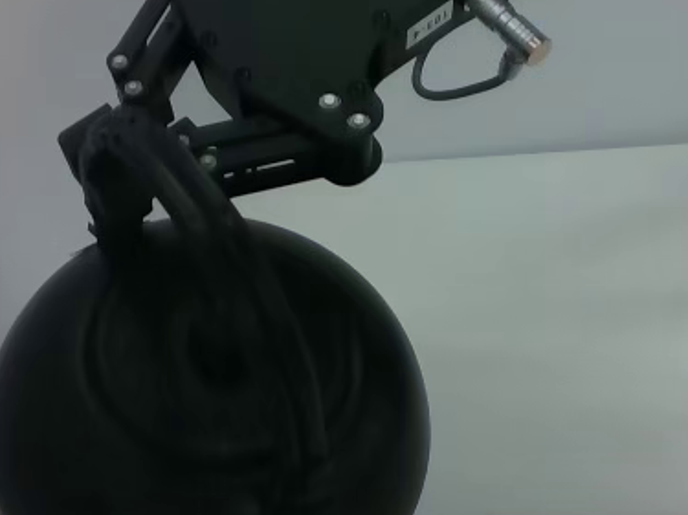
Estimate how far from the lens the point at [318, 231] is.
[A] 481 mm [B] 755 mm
B
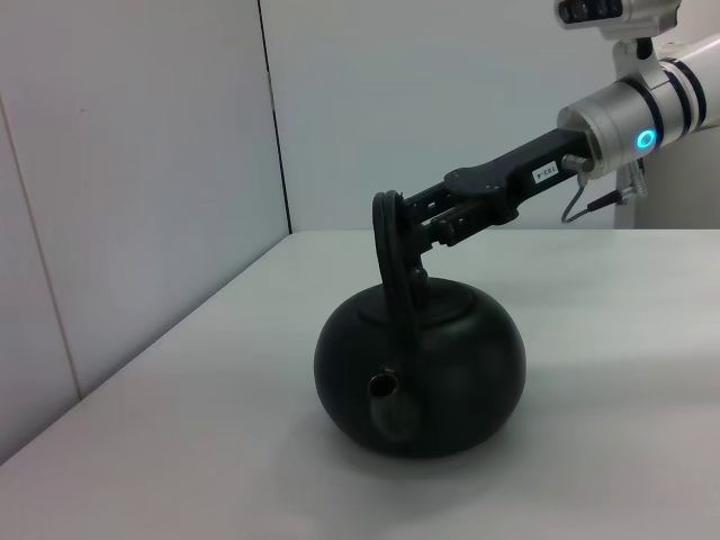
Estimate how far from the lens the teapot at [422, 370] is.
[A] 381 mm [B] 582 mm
A
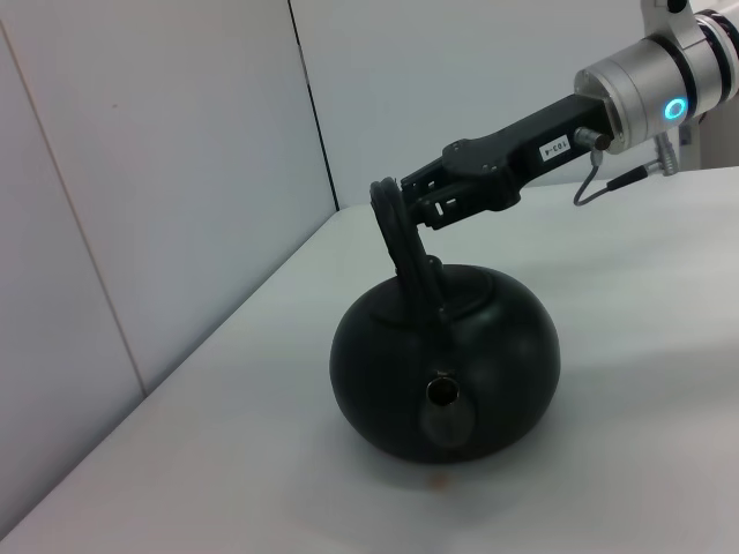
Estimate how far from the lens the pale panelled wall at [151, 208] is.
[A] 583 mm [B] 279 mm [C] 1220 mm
A
